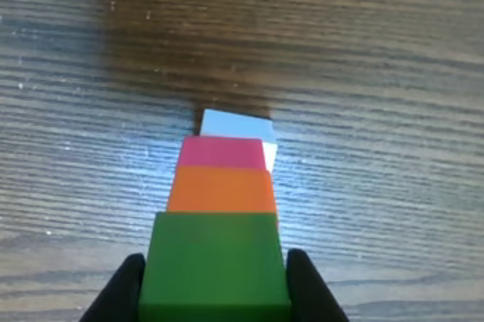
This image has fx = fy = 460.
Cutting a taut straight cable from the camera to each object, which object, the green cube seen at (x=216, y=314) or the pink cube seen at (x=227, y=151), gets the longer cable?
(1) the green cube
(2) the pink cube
2
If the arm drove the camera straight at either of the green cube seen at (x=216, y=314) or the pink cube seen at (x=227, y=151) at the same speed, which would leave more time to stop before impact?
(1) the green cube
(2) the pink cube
2
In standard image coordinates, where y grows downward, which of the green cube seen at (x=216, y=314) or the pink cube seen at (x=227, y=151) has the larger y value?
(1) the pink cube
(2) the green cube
2
